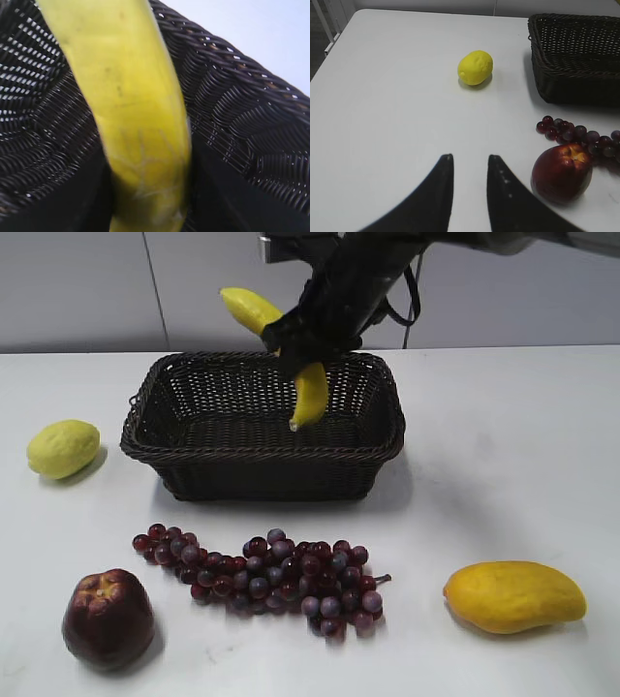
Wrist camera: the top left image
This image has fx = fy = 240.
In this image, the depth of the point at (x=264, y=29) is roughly 238 mm.
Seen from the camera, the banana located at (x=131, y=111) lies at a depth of 81 mm.
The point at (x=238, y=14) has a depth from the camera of 245 mm.
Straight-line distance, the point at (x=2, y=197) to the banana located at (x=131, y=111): 150 mm.
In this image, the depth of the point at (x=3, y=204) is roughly 169 mm.
